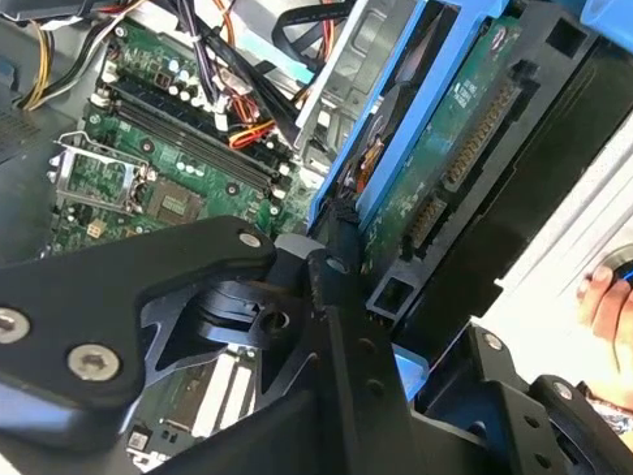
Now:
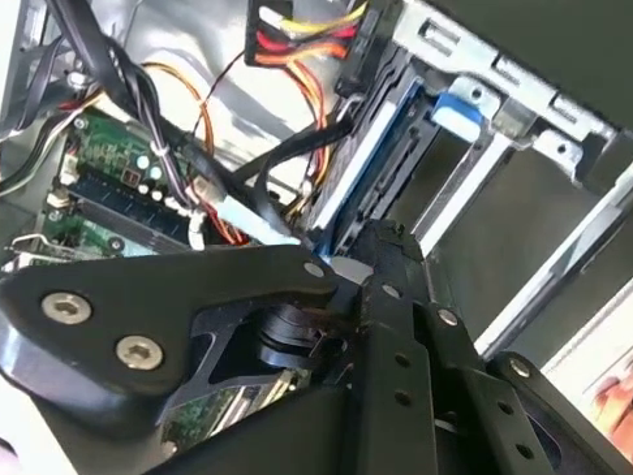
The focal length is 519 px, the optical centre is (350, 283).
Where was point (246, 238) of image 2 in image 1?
[263, 123]
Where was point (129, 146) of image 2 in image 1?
[161, 53]
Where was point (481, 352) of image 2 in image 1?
hidden
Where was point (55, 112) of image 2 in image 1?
[99, 20]
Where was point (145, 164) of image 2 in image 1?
[175, 68]
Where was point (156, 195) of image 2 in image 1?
[184, 96]
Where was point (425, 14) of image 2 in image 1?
out of view
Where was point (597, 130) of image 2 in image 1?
out of view
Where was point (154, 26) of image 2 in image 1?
out of view
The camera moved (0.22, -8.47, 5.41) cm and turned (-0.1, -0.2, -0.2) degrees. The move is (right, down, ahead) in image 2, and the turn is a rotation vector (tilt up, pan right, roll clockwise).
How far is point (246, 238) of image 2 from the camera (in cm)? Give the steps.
Match in image 1: (263, 123)
Lens distortion: small
Corrected for the turn = (263, 123) rotated by (0.1, 0.2, 0.2) degrees = (265, 122)
Shift in y = 122 − 238 = -116 px
Pixels from centre = 122 − 283 = -161 px
Depth = (focal length × move down − pixels from centre × move ahead) / shift = (519 × (-8.47) − (-161) × 5.41) / (-116) = (-4395.93 − (-871.01)) / (-116) = -3524.92 / (-116) = 30.4 cm
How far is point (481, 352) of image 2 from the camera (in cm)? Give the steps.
Match in image 1: hidden, so can't triangulate
Depth by eye ≈ 20.9 cm
